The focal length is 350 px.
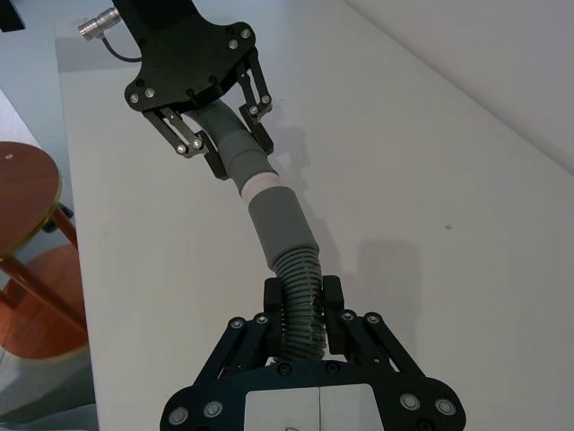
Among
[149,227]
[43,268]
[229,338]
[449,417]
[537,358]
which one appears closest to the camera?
[449,417]

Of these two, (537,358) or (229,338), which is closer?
(229,338)

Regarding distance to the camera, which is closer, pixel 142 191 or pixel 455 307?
pixel 455 307

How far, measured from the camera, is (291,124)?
42.5cm

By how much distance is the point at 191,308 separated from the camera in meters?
0.304

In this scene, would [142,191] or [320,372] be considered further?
[142,191]

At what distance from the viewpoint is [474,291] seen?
297 millimetres

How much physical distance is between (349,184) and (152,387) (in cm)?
25.5

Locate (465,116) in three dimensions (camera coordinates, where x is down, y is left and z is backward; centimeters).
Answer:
(-11.8, -21.0, -41.5)

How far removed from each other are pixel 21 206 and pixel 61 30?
14.95 inches

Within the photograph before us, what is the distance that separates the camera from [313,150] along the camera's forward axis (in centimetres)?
39.9

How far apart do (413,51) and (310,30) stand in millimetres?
159

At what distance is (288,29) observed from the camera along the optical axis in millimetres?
545

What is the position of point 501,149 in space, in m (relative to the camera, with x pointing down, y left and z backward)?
(-0.072, -0.233, -0.382)

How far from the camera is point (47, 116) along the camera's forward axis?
1447mm

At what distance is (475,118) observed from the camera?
41.1 cm

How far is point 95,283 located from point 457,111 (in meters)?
0.434

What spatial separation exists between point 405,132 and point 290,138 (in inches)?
5.26

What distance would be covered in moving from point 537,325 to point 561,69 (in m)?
0.260

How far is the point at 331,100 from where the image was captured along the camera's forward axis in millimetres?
444

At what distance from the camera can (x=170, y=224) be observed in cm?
35.4

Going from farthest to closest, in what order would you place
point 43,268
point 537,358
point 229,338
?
point 43,268, point 537,358, point 229,338

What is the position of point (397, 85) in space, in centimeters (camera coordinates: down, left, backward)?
(-16.7, -14.0, -45.1)
